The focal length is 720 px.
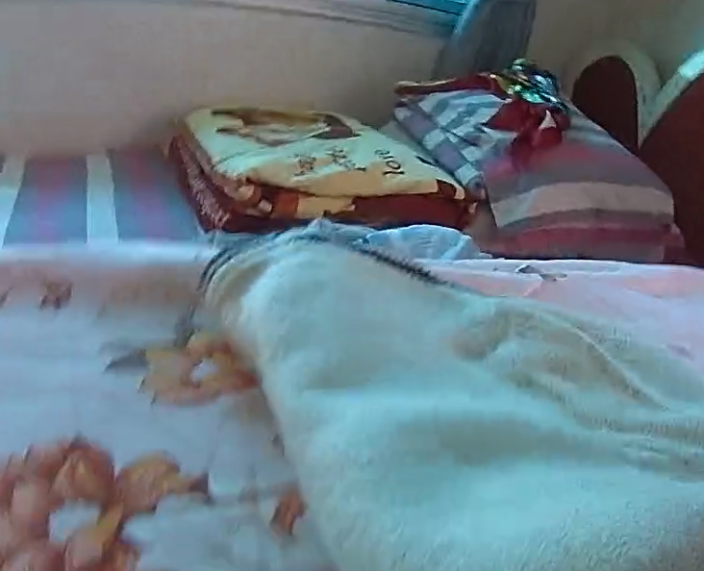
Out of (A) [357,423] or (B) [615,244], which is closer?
(A) [357,423]

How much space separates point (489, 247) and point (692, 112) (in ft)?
2.472

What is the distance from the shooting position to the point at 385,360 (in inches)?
11.50

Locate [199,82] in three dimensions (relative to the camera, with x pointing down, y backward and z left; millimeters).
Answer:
(-537, -1804, 408)

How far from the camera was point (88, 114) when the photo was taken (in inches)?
67.98

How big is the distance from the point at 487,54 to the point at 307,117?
595 millimetres

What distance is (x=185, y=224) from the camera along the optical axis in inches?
52.95

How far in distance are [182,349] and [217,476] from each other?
0.328 ft

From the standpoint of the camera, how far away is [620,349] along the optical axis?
12.35 inches

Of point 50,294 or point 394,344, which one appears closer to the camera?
point 394,344

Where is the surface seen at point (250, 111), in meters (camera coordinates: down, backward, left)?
(-0.444, -1.784, 0.266)

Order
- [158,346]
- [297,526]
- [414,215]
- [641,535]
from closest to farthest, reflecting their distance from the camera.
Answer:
[641,535] < [297,526] < [158,346] < [414,215]

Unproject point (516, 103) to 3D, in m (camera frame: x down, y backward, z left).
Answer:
(-0.412, -1.530, -0.348)

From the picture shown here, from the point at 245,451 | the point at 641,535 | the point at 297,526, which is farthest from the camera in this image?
the point at 245,451

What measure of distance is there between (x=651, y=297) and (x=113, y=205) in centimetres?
112.8

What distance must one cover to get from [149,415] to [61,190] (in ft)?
4.244

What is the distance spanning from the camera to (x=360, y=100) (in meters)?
1.982

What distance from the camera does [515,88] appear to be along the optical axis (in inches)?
65.99

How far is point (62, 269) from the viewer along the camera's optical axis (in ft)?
1.297

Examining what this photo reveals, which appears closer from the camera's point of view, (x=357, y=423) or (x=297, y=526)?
(x=357, y=423)

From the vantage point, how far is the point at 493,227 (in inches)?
56.95

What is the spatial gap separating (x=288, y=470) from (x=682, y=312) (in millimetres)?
397

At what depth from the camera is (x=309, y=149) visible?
59.48 inches
